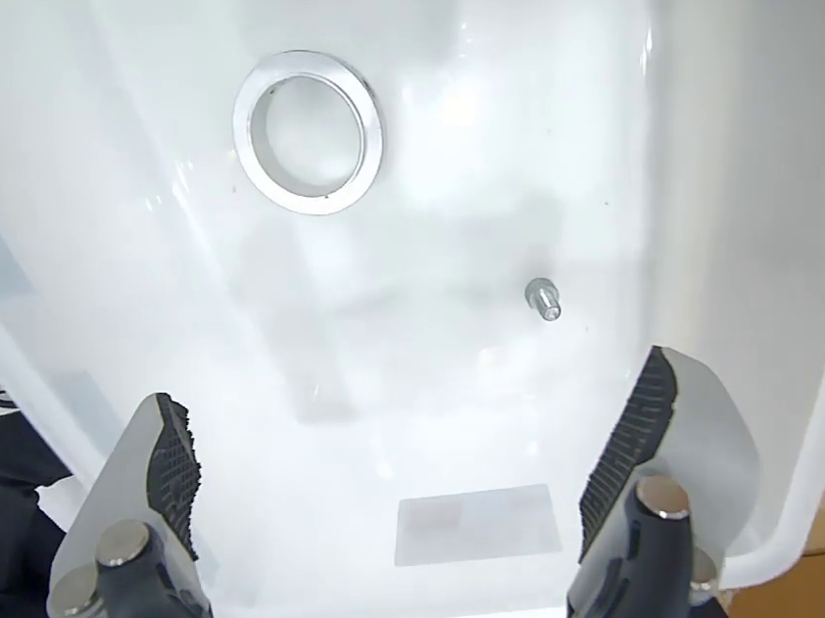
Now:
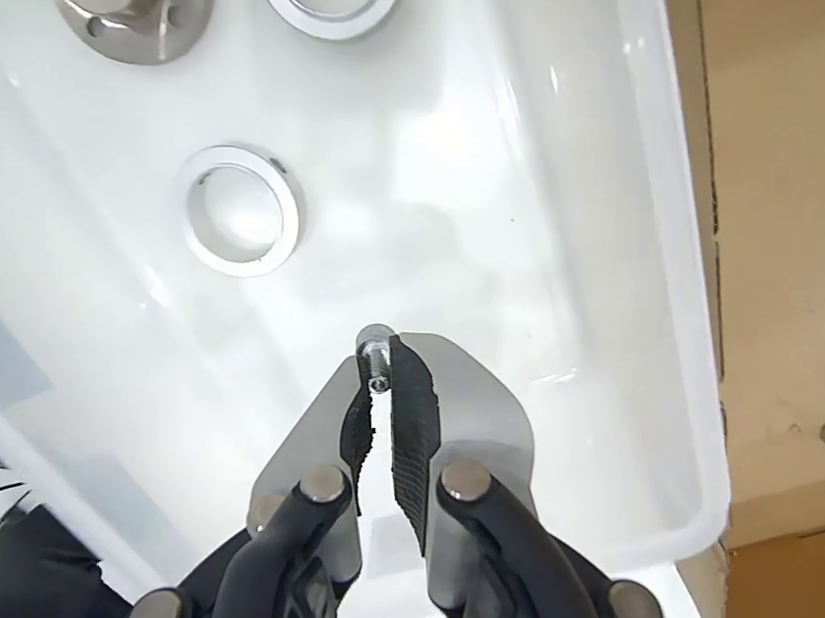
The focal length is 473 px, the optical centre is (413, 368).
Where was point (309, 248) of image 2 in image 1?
[379, 192]
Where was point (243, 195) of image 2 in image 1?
[321, 116]
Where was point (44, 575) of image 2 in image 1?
out of view
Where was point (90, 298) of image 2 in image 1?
[106, 206]
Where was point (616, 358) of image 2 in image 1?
hidden
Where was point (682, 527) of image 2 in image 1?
[742, 554]
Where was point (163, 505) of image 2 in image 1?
hidden
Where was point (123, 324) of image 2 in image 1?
[141, 243]
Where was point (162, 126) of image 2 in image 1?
[236, 16]
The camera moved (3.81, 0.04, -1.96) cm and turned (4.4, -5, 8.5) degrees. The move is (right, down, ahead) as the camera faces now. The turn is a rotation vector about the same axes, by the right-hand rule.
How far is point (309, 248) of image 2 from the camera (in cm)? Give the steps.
Match in image 1: (379, 192)
Lens distortion: small
With the camera's turn undone = (379, 192) rotated by (-4.4, 5, -8.5) degrees = (398, 237)
Shift in x = 398 − 309 = 89 px
Pixels from centre = 398 − 413 = -15 px
Depth = (focal length × move right − pixels from centre × move ahead) ÷ shift = (473 × 3.81 − (-15) × (-1.96)) ÷ 89 = (1802.13 − 29.4) ÷ 89 = 1772.73 ÷ 89 = 19.9 cm
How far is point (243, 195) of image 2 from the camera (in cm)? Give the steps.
Match in image 1: (321, 116)
Lens distortion: small
With the camera's turn undone = (321, 116) rotated by (-4.4, 5, -8.5) degrees = (334, 177)
Shift in x = 334 − 243 = 91 px
Pixels from centre = 334 − 413 = -79 px
Depth = (focal length × move right − pixels from centre × move ahead) ÷ shift = (473 × 3.81 − (-79) × (-1.96)) ÷ 91 = (1802.13 − 154.84) ÷ 91 = 1647.29 ÷ 91 = 18.1 cm
